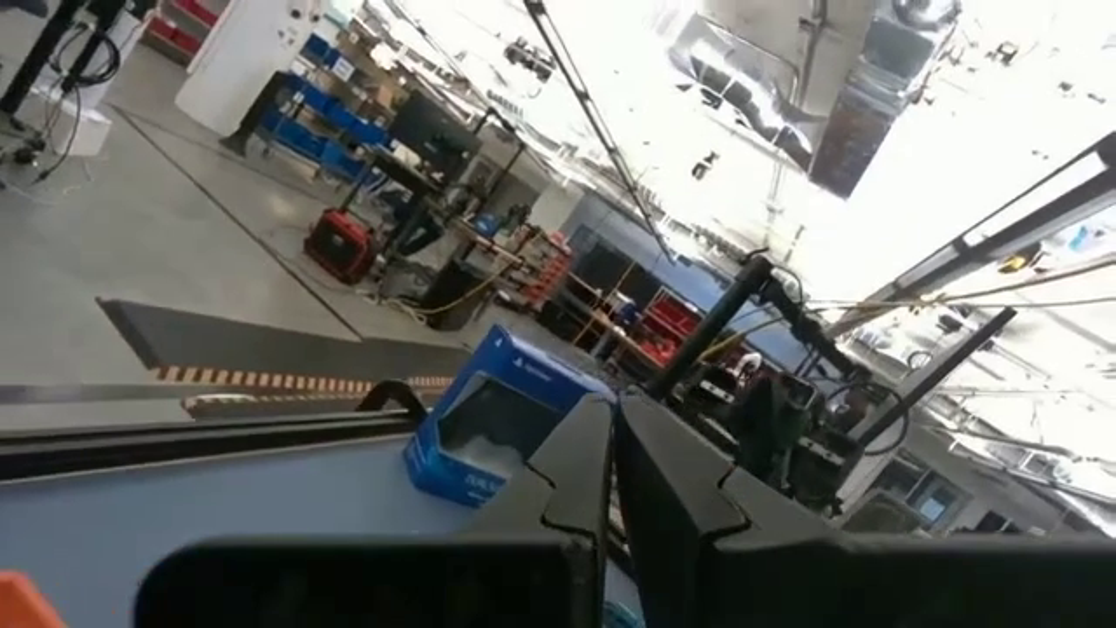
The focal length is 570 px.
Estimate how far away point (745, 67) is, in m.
4.19
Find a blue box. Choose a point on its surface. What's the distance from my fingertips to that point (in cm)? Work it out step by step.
Where the fingertips would meet: pixel (615, 420), depth ≈ 11.0 cm
Blue box: pixel (517, 389), depth ≈ 64.4 cm
Ahead = object depth − fingertip depth = 64.4 − 11.0 = 53.4 cm
Right of the fingertips ≈ -6.3 cm
Down from the fingertips ≈ 5.9 cm
Total distance = √(ahead² + right² + down²) = √(53.4² + (-6.3)² + 5.9²) = 54.1 cm
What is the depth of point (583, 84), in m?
5.10
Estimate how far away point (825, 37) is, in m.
3.51
